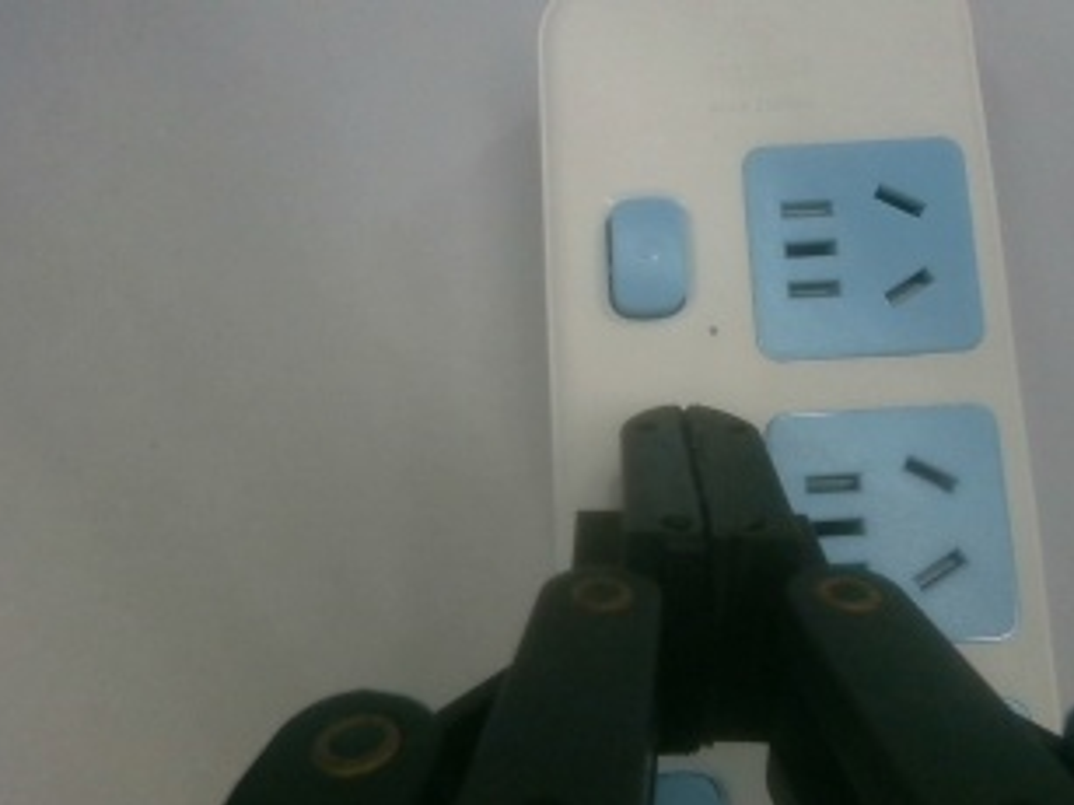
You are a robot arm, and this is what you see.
Q: Ignore everything else; how wide is the blue socket near (x=862, y=246)?
(a) 0.4in (b) 0.7in (c) 1.3in (d) 0.2in
A: (c)
